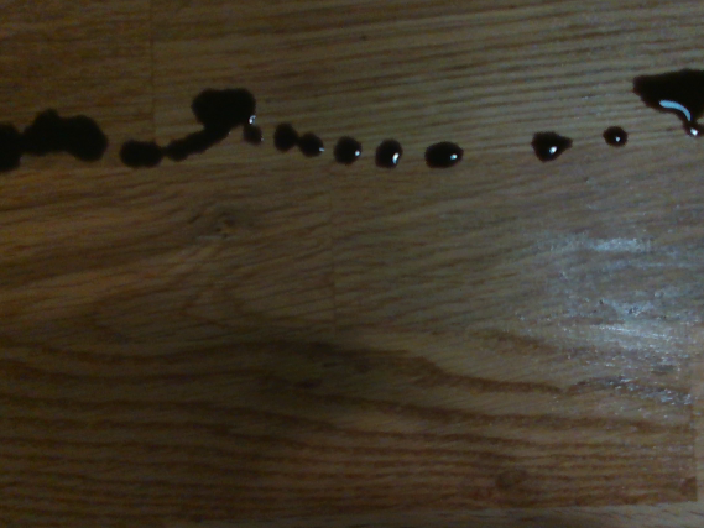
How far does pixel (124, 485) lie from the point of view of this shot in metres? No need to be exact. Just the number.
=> 0.22
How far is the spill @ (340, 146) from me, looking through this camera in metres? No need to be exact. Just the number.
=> 0.22
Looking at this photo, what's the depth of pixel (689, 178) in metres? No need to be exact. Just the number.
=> 0.22
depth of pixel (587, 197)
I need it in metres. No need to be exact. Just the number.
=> 0.22
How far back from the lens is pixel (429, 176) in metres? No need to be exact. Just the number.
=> 0.22
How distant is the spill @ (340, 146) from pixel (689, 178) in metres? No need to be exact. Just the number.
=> 0.10
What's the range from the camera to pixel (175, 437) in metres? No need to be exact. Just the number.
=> 0.22
